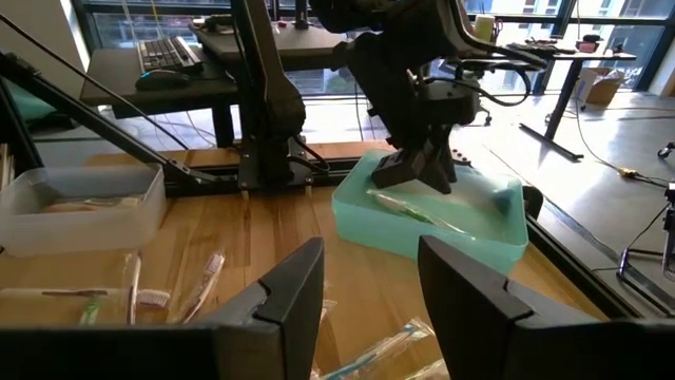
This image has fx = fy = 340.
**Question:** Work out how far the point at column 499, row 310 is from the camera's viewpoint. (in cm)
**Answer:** Approximately 6.1 cm.

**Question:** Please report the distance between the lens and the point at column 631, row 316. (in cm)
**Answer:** Its depth is about 37.7 cm.

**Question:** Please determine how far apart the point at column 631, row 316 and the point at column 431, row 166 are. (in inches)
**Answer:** approx 10.8 in

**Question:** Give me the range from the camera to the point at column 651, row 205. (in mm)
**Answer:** Roughly 2218 mm from the viewpoint.

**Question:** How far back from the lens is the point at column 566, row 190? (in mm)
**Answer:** I'd estimate 2334 mm.

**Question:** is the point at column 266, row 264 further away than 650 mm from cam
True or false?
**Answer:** false

